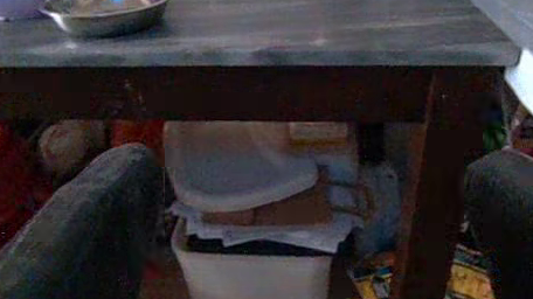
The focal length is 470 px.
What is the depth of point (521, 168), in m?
0.09
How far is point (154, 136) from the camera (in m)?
1.07
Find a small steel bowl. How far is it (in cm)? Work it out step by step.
Position in the image: (104, 16)
Edge pixels: (51, 17), (167, 1)
Size in the image = sqrt((167 - 51)^2 + (17 - 1)^2) = 117 px
Actual size: about 11.4 cm
Depth = focal length * actual size / size in the image = 470 * 11.4 / 117 = 45.8 cm
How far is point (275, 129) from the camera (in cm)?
108.5
